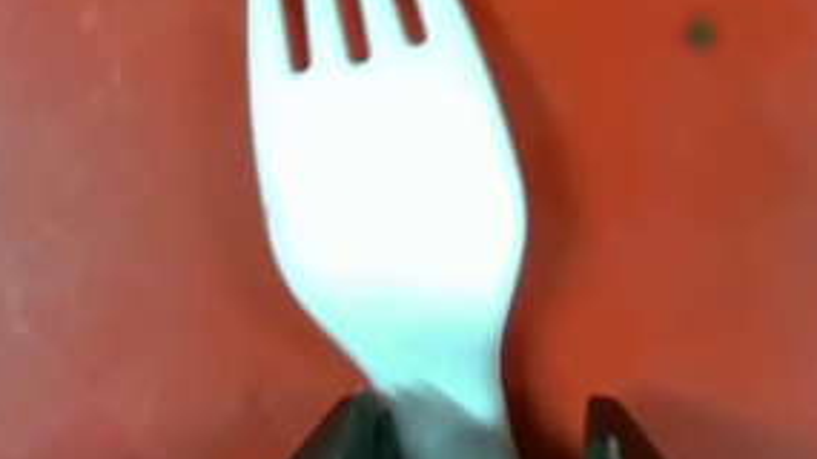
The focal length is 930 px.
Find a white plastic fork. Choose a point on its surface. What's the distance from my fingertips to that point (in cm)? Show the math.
Where the fingertips would meet: pixel (479, 446), depth ~ 9.5 cm
White plastic fork: pixel (382, 142), depth ~ 9.8 cm
Forward = object depth - fingertip depth = 9.8 - 9.5 = 0.3 cm
Right of the fingertips ~ -1.0 cm
Down from the fingertips ~ -3.1 cm
Total distance = sqrt(forward**2 + right**2 + down**2) = sqrt(0.3**2 + (-1.0)**2 + (-3.1)**2) = 3.3 cm
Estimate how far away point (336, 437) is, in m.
0.081
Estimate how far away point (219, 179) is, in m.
0.103
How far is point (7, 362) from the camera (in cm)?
9.9
